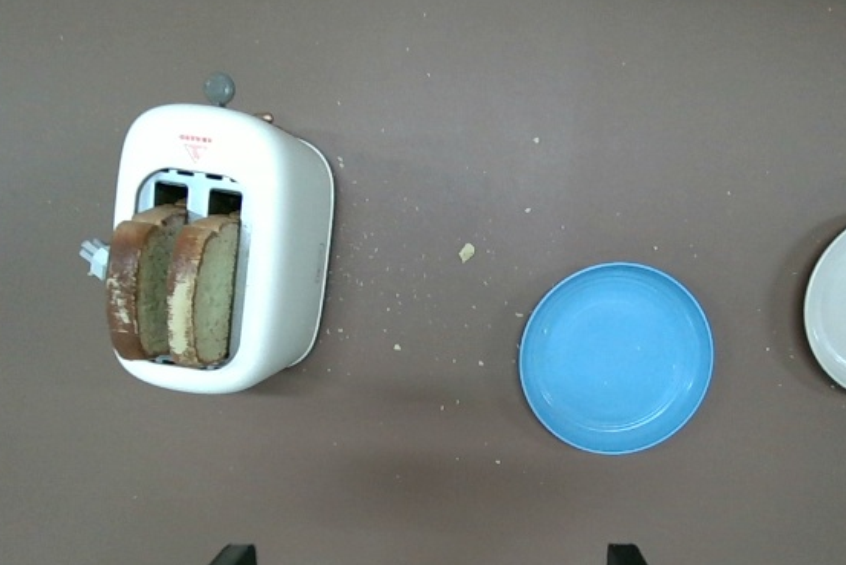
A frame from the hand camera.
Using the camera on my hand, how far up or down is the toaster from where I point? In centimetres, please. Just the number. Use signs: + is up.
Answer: 16.8
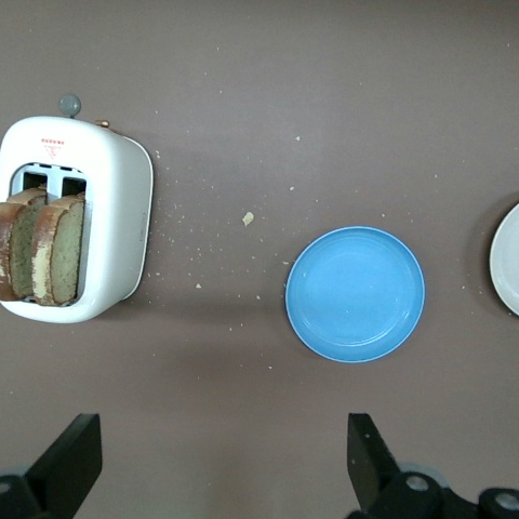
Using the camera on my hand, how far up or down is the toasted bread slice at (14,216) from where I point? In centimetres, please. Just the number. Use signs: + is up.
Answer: 8.6
